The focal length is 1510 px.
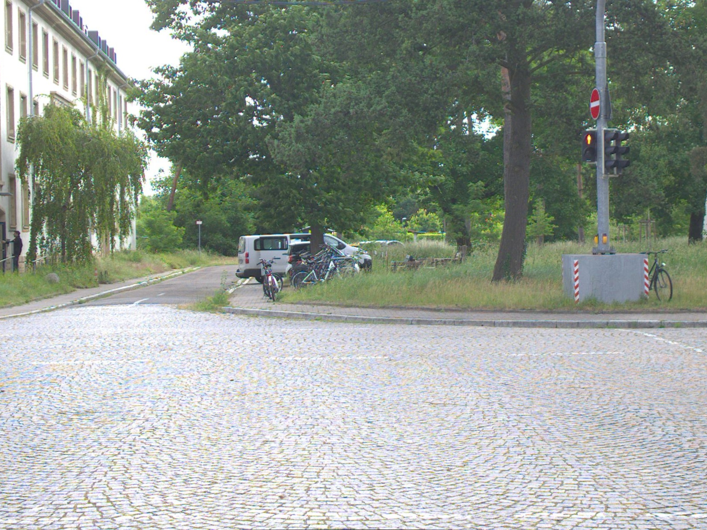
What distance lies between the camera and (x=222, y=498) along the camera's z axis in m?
8.93

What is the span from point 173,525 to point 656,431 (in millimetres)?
5111

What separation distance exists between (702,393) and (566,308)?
13.9 meters

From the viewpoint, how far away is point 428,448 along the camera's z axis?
36.5 ft

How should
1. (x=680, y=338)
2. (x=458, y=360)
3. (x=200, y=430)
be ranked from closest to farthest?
(x=200, y=430) → (x=458, y=360) → (x=680, y=338)

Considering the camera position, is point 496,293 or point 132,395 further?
point 496,293

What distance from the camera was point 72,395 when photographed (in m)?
15.4

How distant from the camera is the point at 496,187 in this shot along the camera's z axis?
6813 centimetres

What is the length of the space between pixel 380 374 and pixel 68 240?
42.7 m

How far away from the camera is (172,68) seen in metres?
49.3

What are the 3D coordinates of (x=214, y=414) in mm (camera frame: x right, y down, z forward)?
(-1222, 1317, 13366)

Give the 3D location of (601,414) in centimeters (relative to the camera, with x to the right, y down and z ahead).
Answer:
(216, 129, 1316)

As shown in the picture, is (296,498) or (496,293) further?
(496,293)

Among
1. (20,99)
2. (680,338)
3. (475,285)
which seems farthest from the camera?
(20,99)

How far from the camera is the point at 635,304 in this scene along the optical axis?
28631 millimetres

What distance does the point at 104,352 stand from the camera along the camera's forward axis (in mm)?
21083

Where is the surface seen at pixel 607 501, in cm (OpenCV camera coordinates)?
(148, 137, 882)

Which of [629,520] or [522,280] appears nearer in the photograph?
[629,520]

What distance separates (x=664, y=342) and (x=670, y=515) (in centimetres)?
1304

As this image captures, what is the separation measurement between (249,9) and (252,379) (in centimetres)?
3483

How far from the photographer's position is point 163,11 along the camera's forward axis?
49.1 metres

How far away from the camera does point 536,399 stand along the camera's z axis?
47.8 feet

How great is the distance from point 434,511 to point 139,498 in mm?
1782
